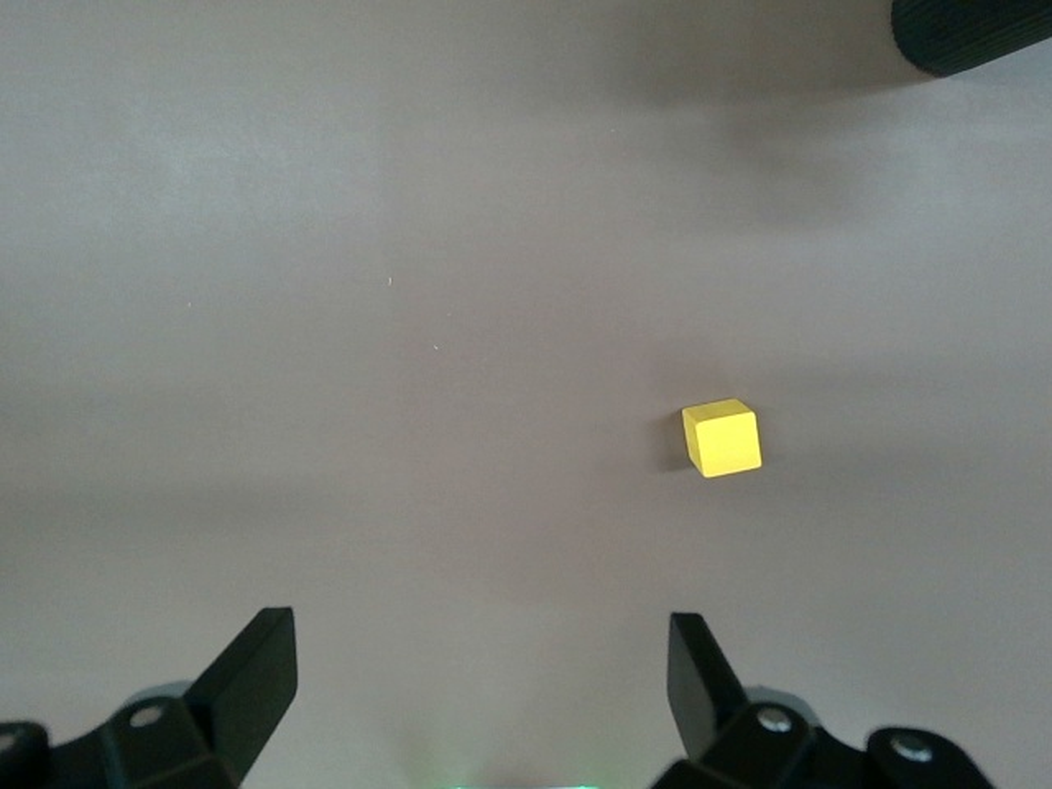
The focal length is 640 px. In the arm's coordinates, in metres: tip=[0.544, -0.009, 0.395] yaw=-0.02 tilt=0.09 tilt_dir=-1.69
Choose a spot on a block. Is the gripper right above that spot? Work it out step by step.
Block: pixel (720, 431)
Going straight down, the gripper lands at: (516, 370)
Error right in the picture ≈ 0.166 m
Error up in the picture ≈ -0.045 m
Picture right, in the arm's axes = (cos(yaw), sin(yaw)) = (cos(-0.02), sin(-0.02)) = (1.000, -0.020)
Picture up, in the arm's axes = (-sin(yaw), cos(yaw)) = (0.020, 1.000)
Move = error right × picture right + error up × picture up = 0.166 × (1.000, -0.020) + (-0.045) × (0.020, 1.000) = (0.165, -0.048) m
New position = tip + move = (0.544, -0.009) + (0.165, -0.048) = (0.709, -0.057) m
Length of the move = √(0.165² + (-0.048)²) = 0.172 m
Lined up (within 0.02 m)? 0.172 ≥ 0.02, so no
